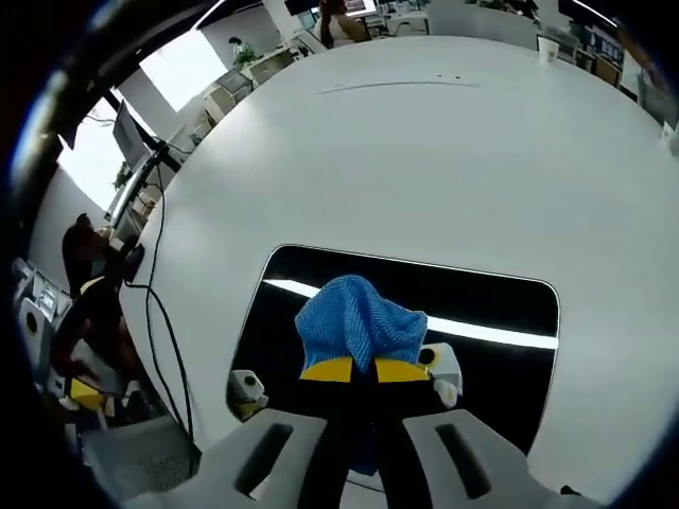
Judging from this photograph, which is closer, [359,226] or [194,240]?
[359,226]

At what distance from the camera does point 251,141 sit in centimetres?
33.0

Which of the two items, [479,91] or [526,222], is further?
[479,91]

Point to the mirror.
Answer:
[488, 308]

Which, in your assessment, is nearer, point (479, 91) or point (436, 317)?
point (436, 317)

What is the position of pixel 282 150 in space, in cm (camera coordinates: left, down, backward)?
(9.6, -15.1, -27.6)

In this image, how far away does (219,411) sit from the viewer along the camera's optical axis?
14.2 centimetres

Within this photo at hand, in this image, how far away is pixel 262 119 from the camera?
371mm

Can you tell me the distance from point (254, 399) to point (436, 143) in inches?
11.43

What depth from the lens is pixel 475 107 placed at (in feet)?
0.703

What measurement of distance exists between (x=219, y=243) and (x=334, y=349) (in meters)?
0.201

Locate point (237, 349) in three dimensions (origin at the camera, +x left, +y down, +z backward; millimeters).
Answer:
(98, 78, -162)

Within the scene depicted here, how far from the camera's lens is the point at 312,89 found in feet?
1.229

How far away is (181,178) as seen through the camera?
407 millimetres

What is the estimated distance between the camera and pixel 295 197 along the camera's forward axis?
220 mm

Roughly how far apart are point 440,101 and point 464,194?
0.183 meters

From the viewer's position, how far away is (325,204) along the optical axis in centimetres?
20.3

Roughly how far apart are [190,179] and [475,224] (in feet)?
1.696

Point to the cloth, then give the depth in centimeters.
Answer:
(359, 323), 10.8 centimeters
